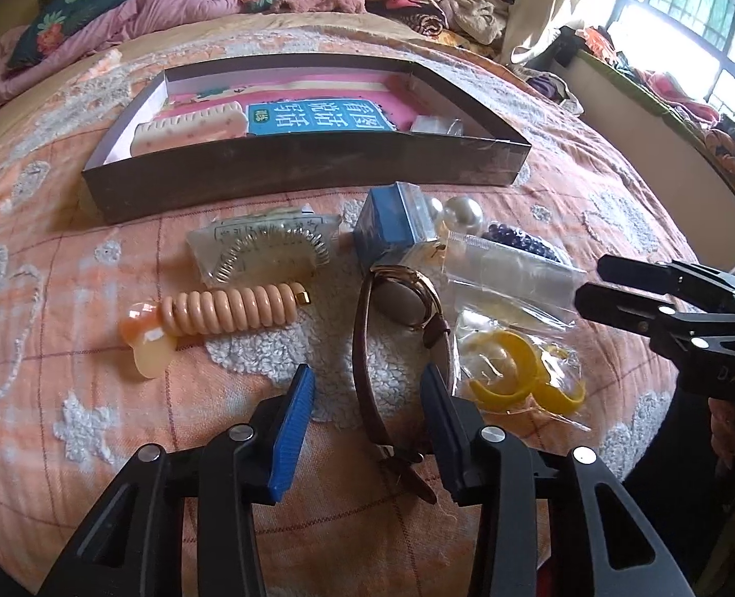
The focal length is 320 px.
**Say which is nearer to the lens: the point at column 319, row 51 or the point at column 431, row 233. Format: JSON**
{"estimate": "point at column 431, row 233"}

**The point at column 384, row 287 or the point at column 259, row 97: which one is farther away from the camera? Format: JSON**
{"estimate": "point at column 259, row 97"}

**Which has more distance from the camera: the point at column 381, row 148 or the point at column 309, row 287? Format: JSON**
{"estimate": "point at column 381, row 148"}

